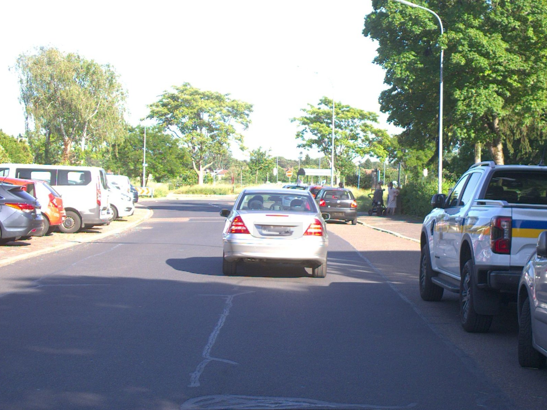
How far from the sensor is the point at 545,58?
154 ft

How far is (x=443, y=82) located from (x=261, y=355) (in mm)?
43757

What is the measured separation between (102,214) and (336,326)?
22.3m

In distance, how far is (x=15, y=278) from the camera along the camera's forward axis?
1815 centimetres

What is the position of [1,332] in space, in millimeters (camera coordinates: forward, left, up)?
(11955, 2778, -1291)

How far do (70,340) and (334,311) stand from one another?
4.07 m

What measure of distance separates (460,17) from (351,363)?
3814cm

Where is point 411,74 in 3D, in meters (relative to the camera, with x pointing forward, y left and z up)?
(48.06, -5.67, 5.32)

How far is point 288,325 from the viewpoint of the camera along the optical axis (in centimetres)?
1289

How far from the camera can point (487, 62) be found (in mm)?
45655

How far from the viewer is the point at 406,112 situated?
170 ft

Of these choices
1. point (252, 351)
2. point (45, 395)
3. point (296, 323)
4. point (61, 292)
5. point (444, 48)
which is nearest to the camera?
point (45, 395)

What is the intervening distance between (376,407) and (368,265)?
46.5 ft

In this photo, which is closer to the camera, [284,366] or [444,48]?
[284,366]

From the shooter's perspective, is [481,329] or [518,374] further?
[481,329]

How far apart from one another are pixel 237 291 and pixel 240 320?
323 centimetres

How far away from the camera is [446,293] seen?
15.5 meters

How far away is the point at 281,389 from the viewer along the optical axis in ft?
29.7

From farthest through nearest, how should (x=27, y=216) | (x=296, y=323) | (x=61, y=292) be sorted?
(x=27, y=216)
(x=61, y=292)
(x=296, y=323)

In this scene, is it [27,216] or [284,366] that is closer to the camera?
[284,366]

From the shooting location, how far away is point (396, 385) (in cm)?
937

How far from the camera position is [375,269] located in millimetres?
21642

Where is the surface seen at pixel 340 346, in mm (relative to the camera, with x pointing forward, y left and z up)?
(11303, -643, -1362)
